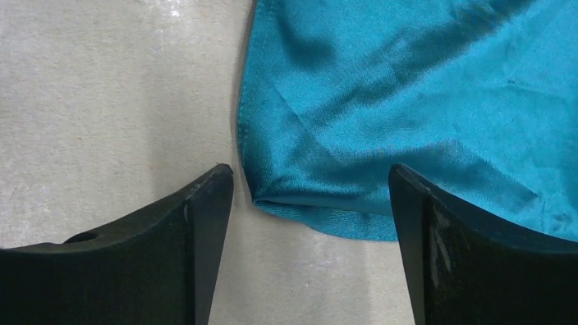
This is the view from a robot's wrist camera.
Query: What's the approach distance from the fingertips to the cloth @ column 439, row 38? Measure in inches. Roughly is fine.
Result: Roughly 3 in.
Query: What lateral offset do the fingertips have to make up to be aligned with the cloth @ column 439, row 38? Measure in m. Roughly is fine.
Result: 0.07 m right.
